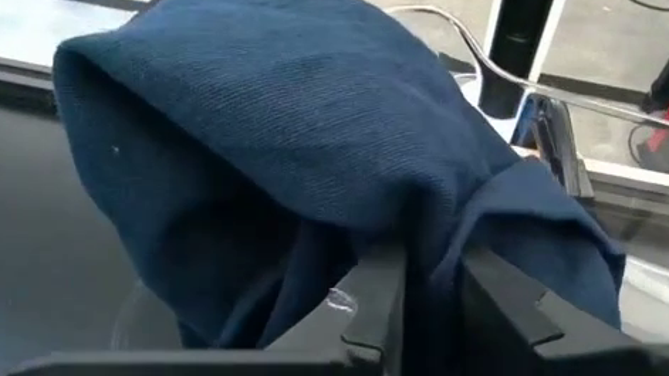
**Question:** In the left-right direction, how far is the navy blue towel at <308, 109> from the fingers? Roughly is fine.
**Answer:** It comes to 1 in to the left.

**Question:** Going by the picture from the wrist, should the gripper shift up or shift down to point at the navy blue towel at <308, 109>?
**Answer:** Move the hand up.

